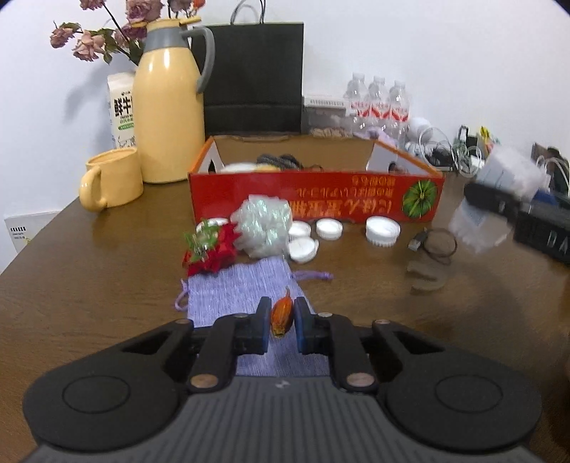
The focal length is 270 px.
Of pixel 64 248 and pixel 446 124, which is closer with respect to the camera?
pixel 64 248

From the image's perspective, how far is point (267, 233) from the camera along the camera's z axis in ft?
0.785

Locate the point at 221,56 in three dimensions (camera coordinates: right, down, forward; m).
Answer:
(-0.135, -0.398, 0.474)

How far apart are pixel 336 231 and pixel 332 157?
0.858 feet

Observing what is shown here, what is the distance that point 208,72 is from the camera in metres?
0.377

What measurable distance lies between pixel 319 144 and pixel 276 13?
40.4cm

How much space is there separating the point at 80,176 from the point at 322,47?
81.9 centimetres

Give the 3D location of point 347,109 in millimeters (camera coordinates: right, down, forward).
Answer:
(137, -277, 515)

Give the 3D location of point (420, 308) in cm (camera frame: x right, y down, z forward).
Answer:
(11.7, 6.0, 20.2)

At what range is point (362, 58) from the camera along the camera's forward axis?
0.576 metres

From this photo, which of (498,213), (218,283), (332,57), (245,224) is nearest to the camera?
(498,213)

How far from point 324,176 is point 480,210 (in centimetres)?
17.2

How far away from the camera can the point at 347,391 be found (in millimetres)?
57

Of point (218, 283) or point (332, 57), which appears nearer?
point (218, 283)

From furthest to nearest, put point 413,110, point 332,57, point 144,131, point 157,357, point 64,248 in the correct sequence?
point 413,110 > point 332,57 > point 144,131 > point 64,248 > point 157,357

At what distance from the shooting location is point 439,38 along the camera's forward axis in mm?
529

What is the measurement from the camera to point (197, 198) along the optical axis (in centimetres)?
27.7

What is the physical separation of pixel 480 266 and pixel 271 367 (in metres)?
0.265

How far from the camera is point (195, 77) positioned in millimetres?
383

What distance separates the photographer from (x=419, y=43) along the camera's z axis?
0.544 meters

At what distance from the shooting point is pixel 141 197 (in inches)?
15.40

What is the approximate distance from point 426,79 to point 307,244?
2.346ft

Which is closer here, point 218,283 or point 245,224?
point 218,283
